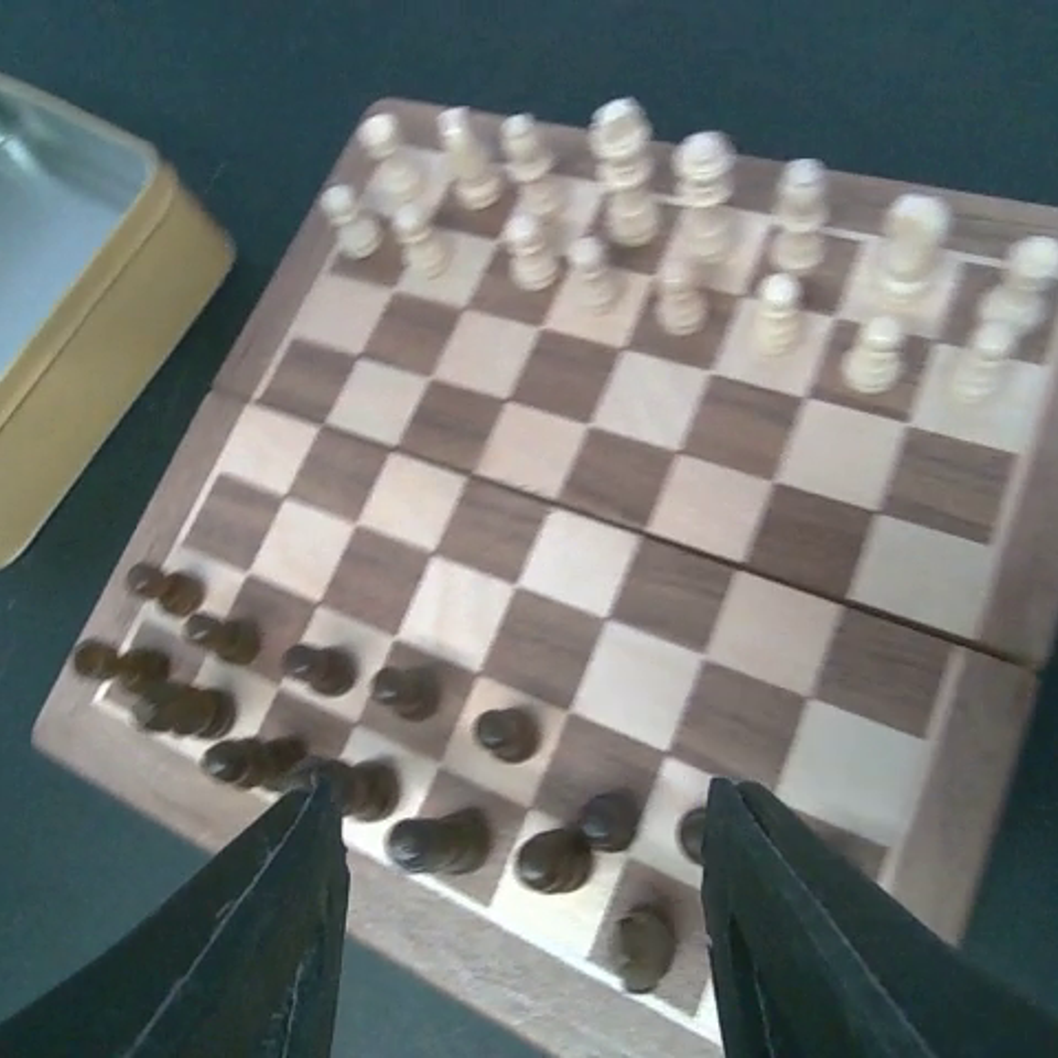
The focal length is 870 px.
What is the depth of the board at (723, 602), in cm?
28.1
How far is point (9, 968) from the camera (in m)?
0.301
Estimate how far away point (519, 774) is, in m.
0.253
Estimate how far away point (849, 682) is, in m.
0.237
